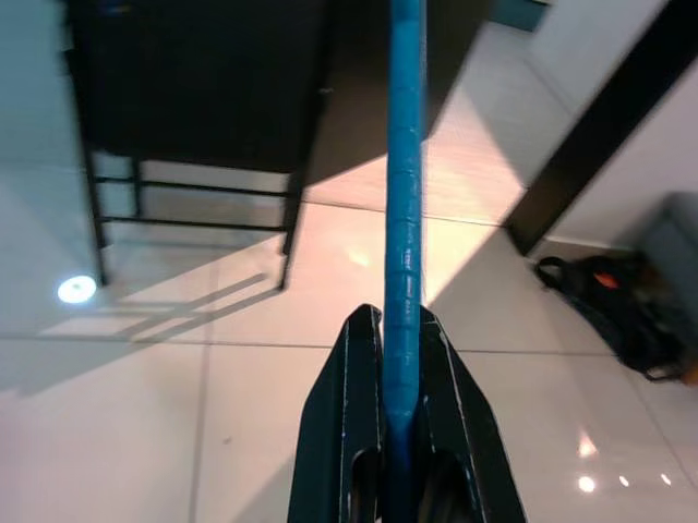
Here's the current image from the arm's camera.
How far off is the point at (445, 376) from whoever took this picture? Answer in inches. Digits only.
3.1
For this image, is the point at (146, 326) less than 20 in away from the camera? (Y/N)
N
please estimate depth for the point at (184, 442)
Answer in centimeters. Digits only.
81.2
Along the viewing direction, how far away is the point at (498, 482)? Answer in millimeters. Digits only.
64
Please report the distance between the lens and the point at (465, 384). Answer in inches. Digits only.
3.0
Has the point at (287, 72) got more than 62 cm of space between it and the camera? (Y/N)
Y
